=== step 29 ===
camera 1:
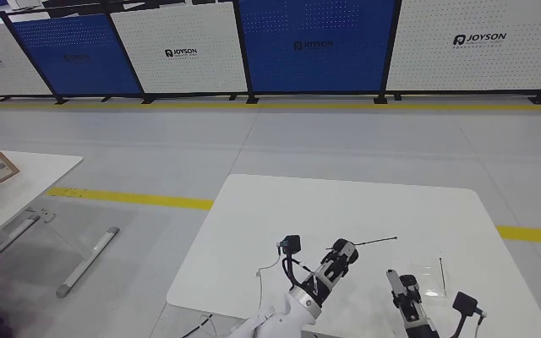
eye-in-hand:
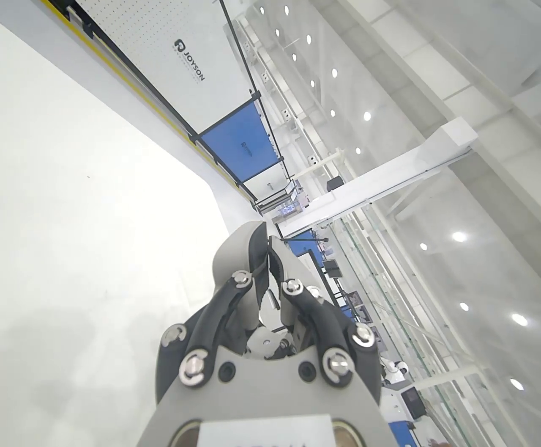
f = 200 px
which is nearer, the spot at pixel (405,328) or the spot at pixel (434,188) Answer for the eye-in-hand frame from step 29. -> spot at pixel (434,188)
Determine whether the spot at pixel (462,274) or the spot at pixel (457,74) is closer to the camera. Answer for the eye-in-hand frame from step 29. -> spot at pixel (457,74)
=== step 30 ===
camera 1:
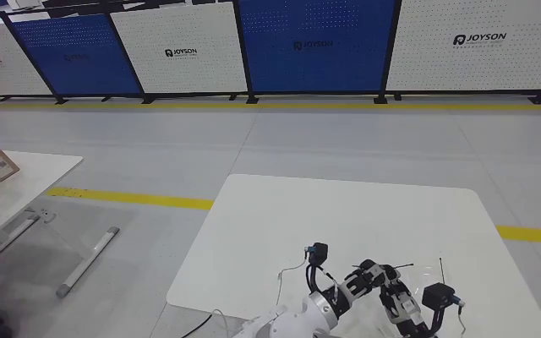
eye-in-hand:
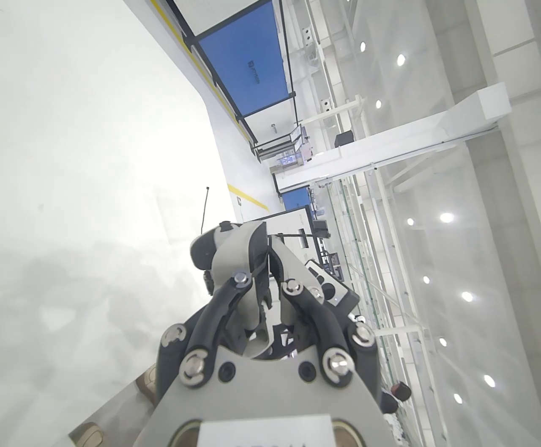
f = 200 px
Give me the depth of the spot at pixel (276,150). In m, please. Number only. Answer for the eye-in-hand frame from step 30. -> 3.41
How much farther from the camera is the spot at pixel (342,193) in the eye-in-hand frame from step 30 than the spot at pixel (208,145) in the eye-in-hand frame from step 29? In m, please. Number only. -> 2.02
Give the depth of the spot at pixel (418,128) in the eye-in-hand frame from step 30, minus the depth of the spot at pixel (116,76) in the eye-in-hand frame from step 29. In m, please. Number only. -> 1.01
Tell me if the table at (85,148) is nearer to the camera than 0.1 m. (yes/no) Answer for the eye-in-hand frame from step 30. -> No.
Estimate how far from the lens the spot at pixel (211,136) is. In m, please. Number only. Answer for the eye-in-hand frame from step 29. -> 2.39
